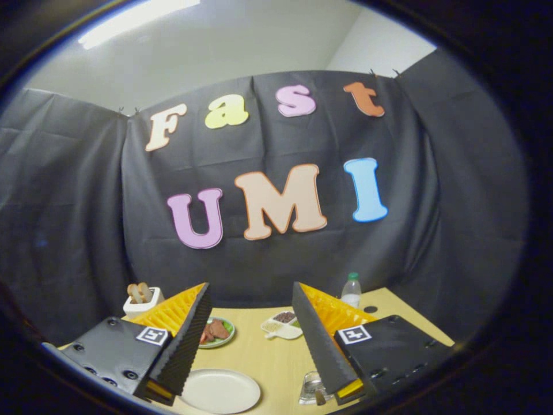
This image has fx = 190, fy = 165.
### Estimate the camera's range to pixel column 336, row 309.
(a) 9.4 cm
(b) 51.8 cm
(c) 16.6 cm
(d) 29.3 cm
(a)

### Estimate the camera's range to pixel column 281, row 213.
(a) 42.5 cm
(b) 73.7 cm
(b)

### Estimate the camera's range to pixel column 169, row 322.
(a) 3.5 cm
(b) 14.0 cm
(c) 28.1 cm
(d) 7.0 cm
(d)

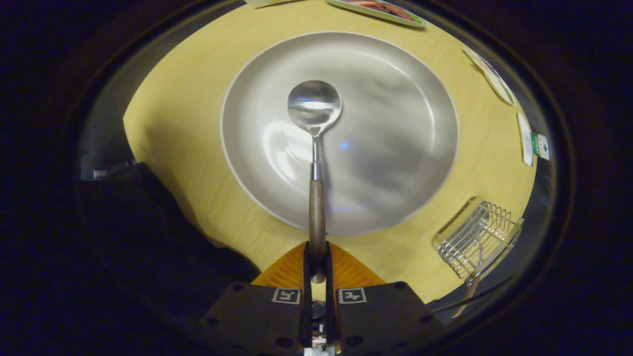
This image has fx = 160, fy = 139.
### Estimate the camera's range to pixel column 230, row 93.
(a) 10.5 cm
(b) 5.0 cm
(a)

### Estimate the camera's range to pixel column 292, row 131.
(a) 13.7 cm
(b) 6.8 cm
(a)

### Estimate the camera's range to pixel column 435, row 244.
(a) 55.9 cm
(b) 15.9 cm
(c) 29.8 cm
(b)

